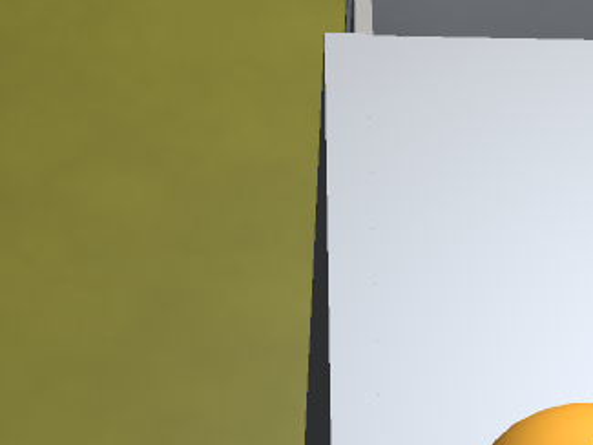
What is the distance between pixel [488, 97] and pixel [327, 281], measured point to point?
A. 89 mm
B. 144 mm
A

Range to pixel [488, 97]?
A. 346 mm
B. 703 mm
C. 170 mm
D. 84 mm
B

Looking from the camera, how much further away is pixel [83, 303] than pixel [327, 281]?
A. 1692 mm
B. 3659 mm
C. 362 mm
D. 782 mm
D

